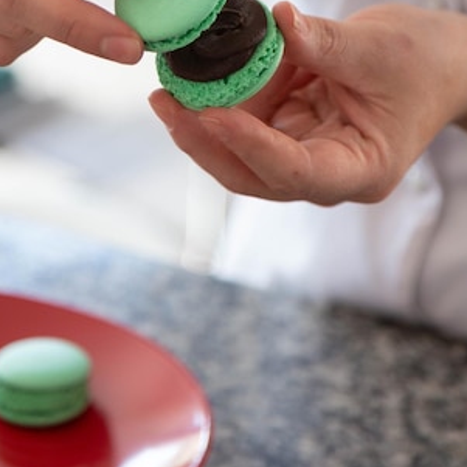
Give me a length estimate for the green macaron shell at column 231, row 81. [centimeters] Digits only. 4.3
